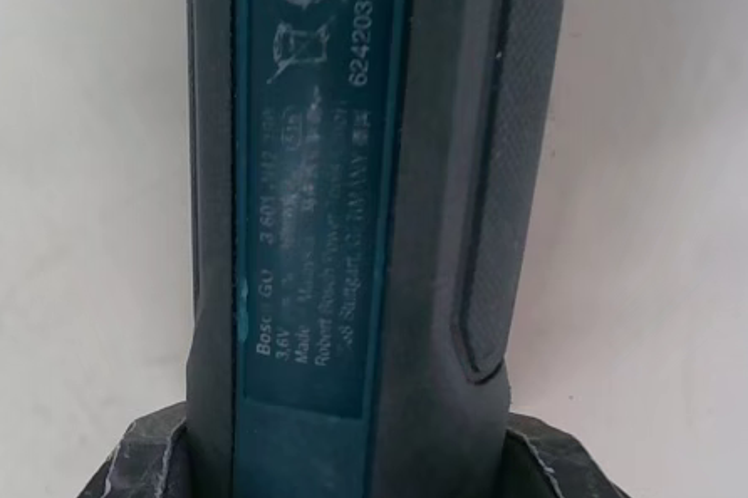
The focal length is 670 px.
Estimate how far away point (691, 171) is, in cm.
9.0
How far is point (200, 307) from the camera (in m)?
0.072
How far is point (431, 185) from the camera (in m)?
0.061
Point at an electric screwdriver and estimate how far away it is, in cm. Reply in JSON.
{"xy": [371, 84], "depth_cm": 5.8}
